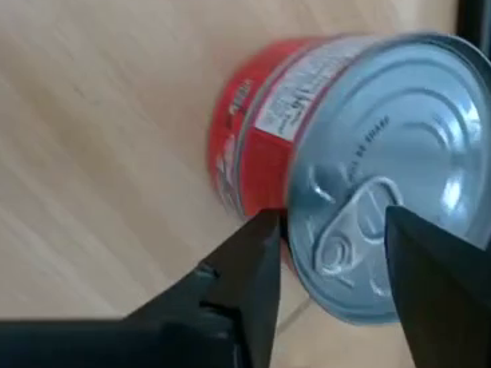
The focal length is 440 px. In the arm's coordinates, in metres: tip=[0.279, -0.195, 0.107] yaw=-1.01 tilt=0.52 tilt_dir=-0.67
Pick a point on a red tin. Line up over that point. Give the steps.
Red tin: pixel (361, 190)
Spot straight below the gripper: (311, 219)
Error right in the image ≈ 0.016 m
Error up in the image ≈ 0.007 m
Image right, in the arm's axes = (cos(yaw), sin(yaw)) = (cos(-1.01), sin(-1.01)) = (0.532, -0.847)
Image up, in the arm's axes = (-sin(yaw), cos(yaw)) = (0.847, 0.532)
Move = error right × image right + error up × image up = 0.016 × (0.532, -0.847) + 0.007 × (0.847, 0.532) = (0.014, -0.010) m
Goal = tip + move = (0.279, -0.195) + (0.014, -0.010) = (0.293, -0.205) m
Distance to move = √(0.014² + (-0.010)²) = 0.017 m
Already lined up (within 0.02 m)? 0.017 < 0.02, so yes
